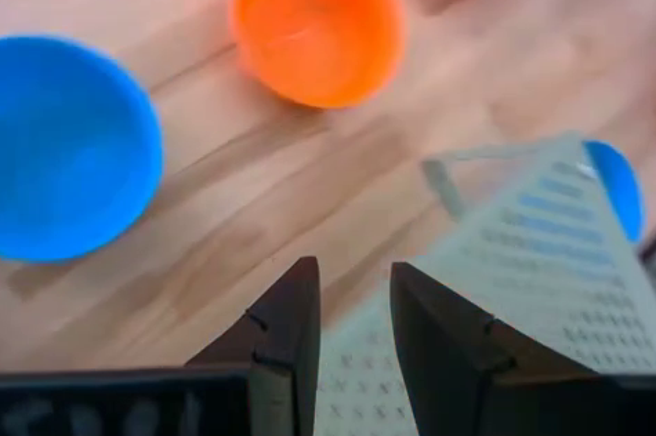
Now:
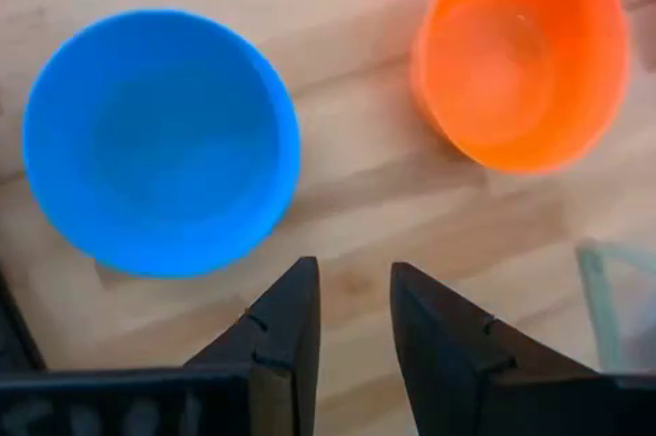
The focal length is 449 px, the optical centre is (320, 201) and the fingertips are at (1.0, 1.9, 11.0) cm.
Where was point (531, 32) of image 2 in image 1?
[324, 5]
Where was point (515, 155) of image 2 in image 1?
[342, 96]
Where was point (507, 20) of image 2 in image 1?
out of view
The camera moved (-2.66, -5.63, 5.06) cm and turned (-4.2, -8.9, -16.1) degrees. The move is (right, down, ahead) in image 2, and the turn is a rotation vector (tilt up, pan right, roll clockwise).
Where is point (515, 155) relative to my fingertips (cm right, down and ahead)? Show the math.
In image 1: (342, 96)
Lens distortion: small
With the camera's turn undone = (342, 96) rotated by (4.2, 8.9, 16.1) degrees = (448, 79)
Disparity in y = 79 - 155 = -76 px
Pixels from centre = 79 - 201 = -122 px
Depth = (focal length * move down - pixels from centre * move ahead) / disparity = (449 * (-5.63) - (-122) * 5.06) / (-76) = (-2527.87 - (-617.32)) / (-76) = -1910.55 / (-76) = 25.1 cm
Right of the camera = (x - centre x) * depth / focal length = (515 - 320) * 25.1 / 449 = 10.9 cm
Down from the camera = (y - centre y) * depth / focal length = (155 - 201) * 25.1 / 449 = -2.6 cm
Offset = (right, down, depth) - fingertips = (10.9, -2.6, 25.1) - (1.0, 1.9, 11.0) = (9.9, -4.5, 14.1) cm
Is that point where the fingertips would close? no
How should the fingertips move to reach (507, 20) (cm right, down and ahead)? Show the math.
In image 1: out of view, so can't triangulate
Depth by eye: about 26.7 cm
Right of the camera: about 11.3 cm
Down from the camera: about -10.9 cm
Offset = (right, down, depth) - fingertips = (11.3, -10.9, 26.7) - (1.0, 1.9, 11.0) = (10.3, -12.8, 15.7) cm
Is that point where the fingertips would close? no
